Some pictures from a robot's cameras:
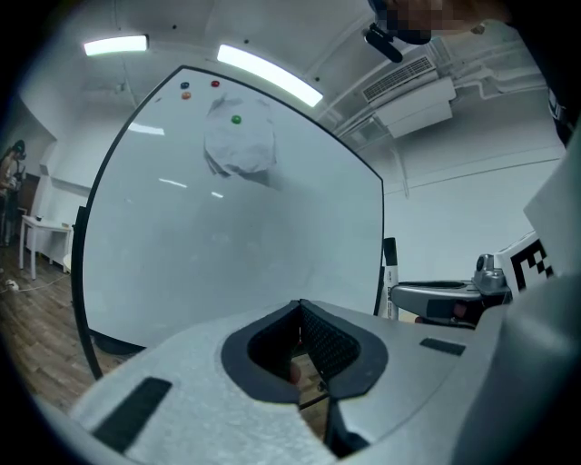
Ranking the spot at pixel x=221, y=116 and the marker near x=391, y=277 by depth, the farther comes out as the spot at pixel x=221, y=116.
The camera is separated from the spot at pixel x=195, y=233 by 28.1 centimeters.
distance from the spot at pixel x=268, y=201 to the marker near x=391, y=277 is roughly 33.9 centimeters
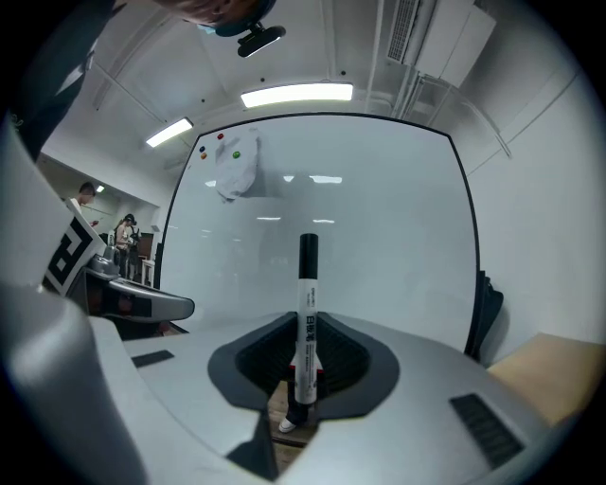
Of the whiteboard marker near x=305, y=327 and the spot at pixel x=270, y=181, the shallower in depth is the whiteboard marker near x=305, y=327.
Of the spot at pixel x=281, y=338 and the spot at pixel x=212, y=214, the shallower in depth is the spot at pixel x=281, y=338.
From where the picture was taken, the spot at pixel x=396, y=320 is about 31.2 centimeters away.
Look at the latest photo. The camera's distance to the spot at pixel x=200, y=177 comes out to 47.4 centimeters.
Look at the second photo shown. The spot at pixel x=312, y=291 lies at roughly 11.6 centimeters from the camera.
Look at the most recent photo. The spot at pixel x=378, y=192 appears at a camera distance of 37.3 centimeters.
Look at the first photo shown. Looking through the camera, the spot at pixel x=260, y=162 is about 34.3 centimeters away.
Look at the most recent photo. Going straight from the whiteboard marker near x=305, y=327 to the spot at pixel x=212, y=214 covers 48.6 centimeters.
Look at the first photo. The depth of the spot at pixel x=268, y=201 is 38.2 centimeters.
